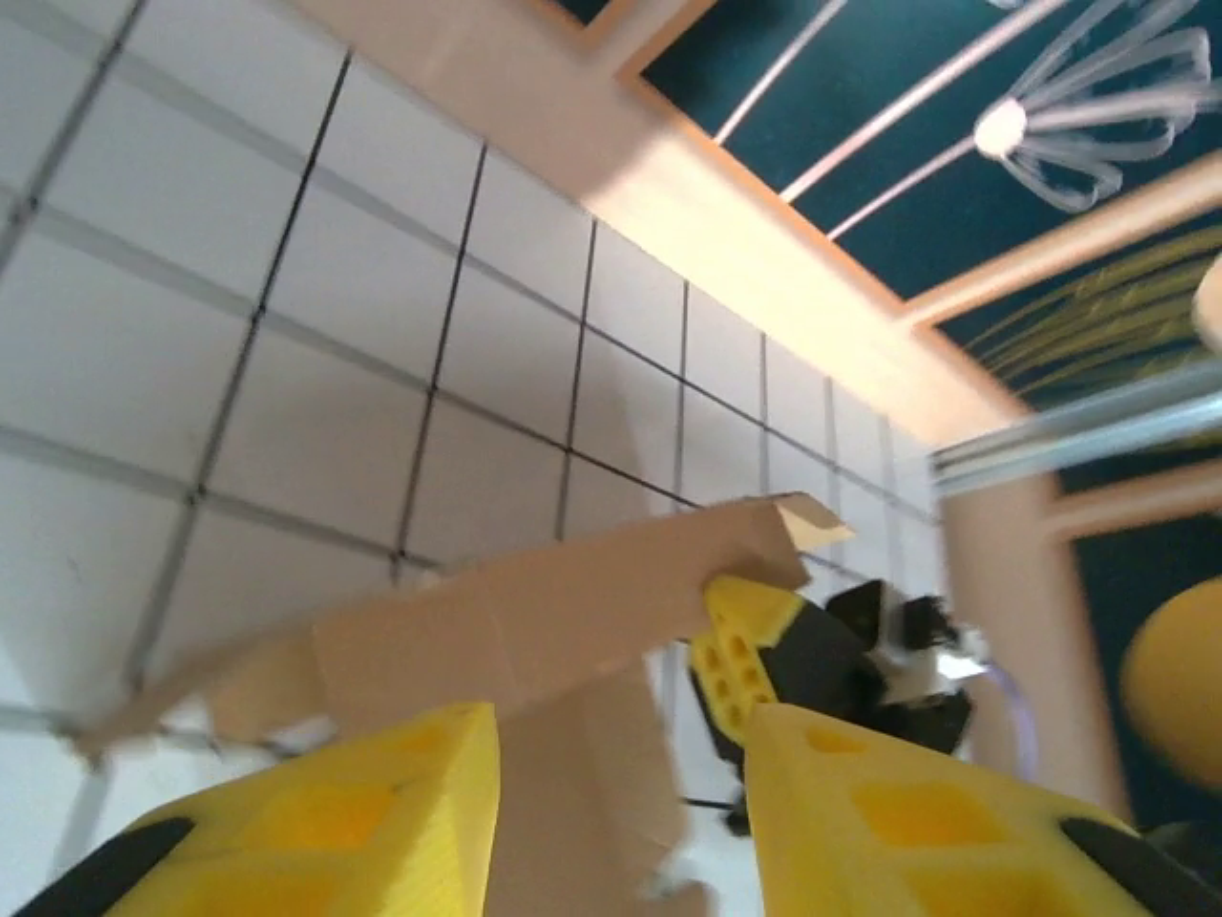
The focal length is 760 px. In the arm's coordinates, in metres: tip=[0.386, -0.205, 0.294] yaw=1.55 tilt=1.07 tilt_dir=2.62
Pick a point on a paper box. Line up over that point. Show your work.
Paper box: at (480, 633)
Spot straight below the gripper: (130, 772)
Gap right in the picture ≈ 0.060 m
Gap up in the picture ≈ 0.040 m
Picture right, in the arm's axes = (cos(yaw), sin(yaw)) = (cos(1.55), sin(1.55)) = (0.021, 1.000)
Picture up, in the arm's axes = (-sin(yaw), cos(yaw)) = (-1.000, 0.021)
Move = gap right * picture right + gap up * picture up = 0.060 * (0.021, 1.000) + 0.040 * (-1.000, 0.021) = (-0.039, 0.061) m
New position = tip + move = (0.386, -0.205) + (-0.039, 0.061) = (0.347, -0.144) m
Distance to move = sqrt((-0.039)^2 + 0.061^2) = 0.072 m
Lined up before moving (within 0.02 m)? 0.072 >= 0.02, so no
